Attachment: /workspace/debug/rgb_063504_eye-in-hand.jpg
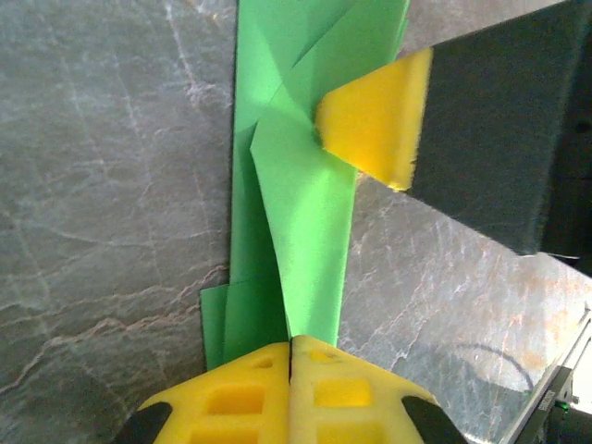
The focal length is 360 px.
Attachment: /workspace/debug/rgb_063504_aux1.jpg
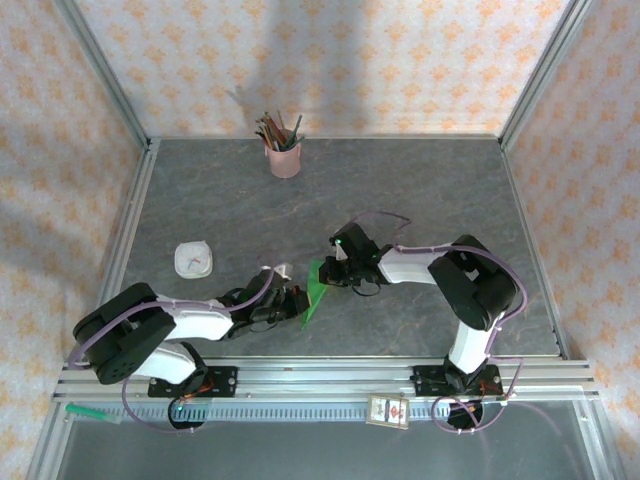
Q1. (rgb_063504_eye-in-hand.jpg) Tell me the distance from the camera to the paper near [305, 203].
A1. 0.114 metres

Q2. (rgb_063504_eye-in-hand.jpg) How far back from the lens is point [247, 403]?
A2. 0.072 metres

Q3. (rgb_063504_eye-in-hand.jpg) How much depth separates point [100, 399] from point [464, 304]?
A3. 0.135 metres

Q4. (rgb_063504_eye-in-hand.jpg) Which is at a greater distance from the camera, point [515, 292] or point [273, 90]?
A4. Point [515, 292]

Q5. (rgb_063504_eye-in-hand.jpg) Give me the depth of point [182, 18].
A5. 0.085 metres

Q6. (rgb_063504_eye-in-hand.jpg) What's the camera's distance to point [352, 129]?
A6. 0.102 metres

